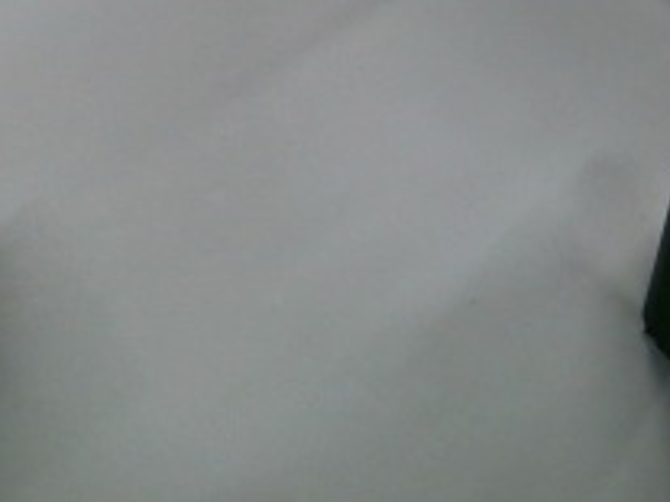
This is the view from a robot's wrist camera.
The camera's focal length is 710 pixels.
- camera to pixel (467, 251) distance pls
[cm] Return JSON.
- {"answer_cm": 10.5}
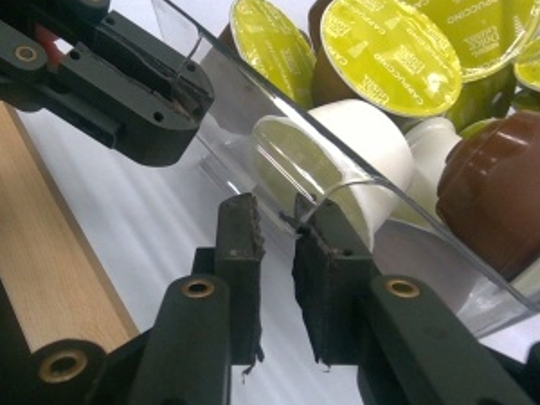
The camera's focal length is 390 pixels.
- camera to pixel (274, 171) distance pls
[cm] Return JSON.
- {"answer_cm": 10.3}
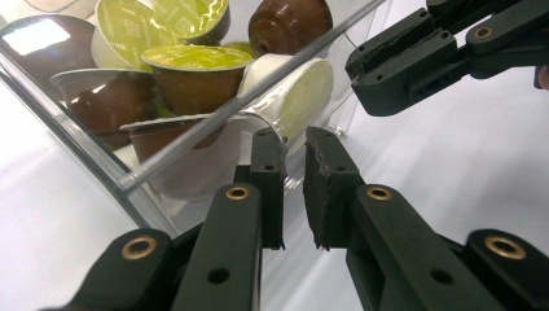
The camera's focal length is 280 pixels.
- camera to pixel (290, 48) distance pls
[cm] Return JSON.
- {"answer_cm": 15.7}
